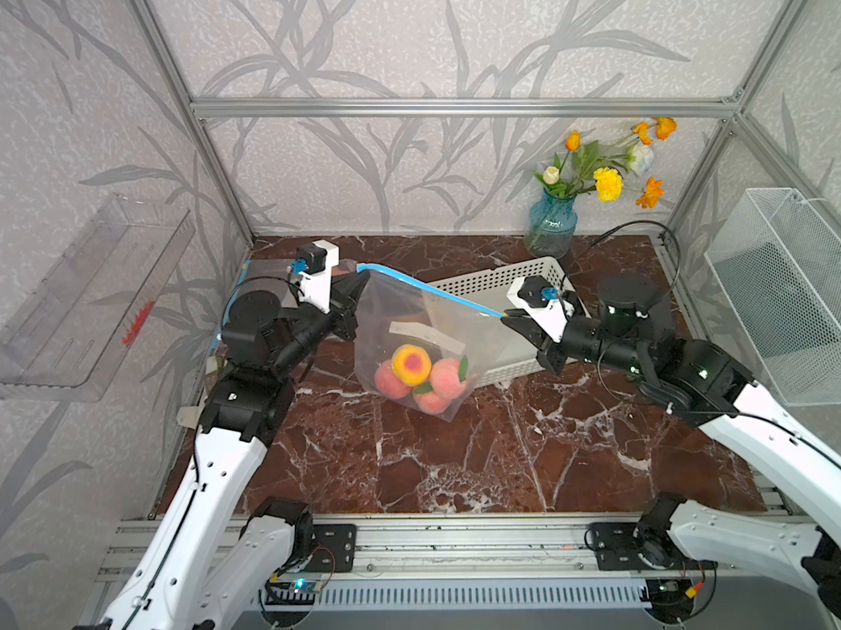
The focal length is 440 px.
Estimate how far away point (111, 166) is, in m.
0.767
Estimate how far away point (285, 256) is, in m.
1.189
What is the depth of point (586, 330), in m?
0.547
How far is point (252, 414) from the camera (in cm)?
49.1
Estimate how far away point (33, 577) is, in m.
0.627
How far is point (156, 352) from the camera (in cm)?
88.7
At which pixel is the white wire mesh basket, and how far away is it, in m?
(837, 342), 0.610 m
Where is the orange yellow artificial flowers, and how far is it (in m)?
(599, 170), 0.950 m
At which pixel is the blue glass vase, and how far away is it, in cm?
(553, 221), 110.9 cm
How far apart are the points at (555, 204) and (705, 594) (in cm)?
81.1
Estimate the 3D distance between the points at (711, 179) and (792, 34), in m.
0.338
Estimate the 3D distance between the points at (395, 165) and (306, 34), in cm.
34.9
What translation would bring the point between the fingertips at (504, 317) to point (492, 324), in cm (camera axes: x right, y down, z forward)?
-1.7, 1.1, 0.4
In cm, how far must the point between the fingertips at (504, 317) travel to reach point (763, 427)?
32.3
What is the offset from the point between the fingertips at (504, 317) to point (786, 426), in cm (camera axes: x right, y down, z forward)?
24.3, 8.4, -21.9
